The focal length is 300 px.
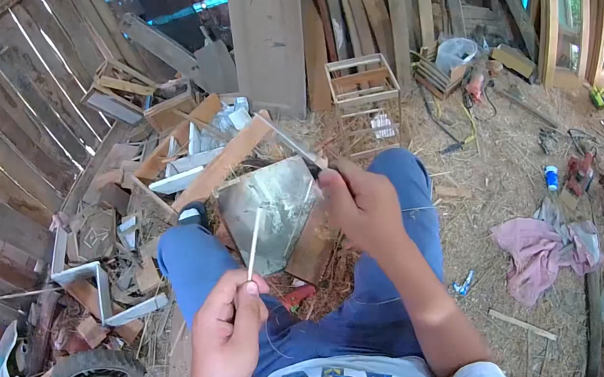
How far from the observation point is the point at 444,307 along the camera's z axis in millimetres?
338

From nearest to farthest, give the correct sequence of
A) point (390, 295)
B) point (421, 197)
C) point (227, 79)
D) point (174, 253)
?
1. point (390, 295)
2. point (421, 197)
3. point (174, 253)
4. point (227, 79)

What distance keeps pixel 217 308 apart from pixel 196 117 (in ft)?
4.33

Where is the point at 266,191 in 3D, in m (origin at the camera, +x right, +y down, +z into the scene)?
(-0.107, 0.008, 0.909)

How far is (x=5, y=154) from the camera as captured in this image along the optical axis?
0.90m

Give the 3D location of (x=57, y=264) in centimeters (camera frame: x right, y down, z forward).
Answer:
(-107.0, 31.6, 97.5)

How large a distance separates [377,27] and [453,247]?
0.93m

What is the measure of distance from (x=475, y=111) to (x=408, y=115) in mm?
336

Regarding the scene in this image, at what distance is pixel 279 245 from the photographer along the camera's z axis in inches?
33.43

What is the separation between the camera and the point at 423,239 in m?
0.48

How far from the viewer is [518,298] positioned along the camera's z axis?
77.7cm

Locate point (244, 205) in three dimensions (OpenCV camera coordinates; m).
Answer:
(-0.171, 0.049, 0.881)

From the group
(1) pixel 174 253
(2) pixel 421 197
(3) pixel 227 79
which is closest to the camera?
(2) pixel 421 197

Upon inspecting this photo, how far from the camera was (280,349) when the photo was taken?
0.46 metres

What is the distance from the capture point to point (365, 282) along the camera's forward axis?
0.52m

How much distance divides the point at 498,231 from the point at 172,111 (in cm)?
151.0

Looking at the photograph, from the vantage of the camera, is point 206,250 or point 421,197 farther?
point 206,250

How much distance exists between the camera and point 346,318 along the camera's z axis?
0.48 metres

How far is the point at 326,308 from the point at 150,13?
1.75 m

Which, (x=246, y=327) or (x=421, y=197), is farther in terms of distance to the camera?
(x=421, y=197)

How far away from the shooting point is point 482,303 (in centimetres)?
80.8

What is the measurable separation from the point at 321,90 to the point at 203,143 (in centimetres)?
60.2
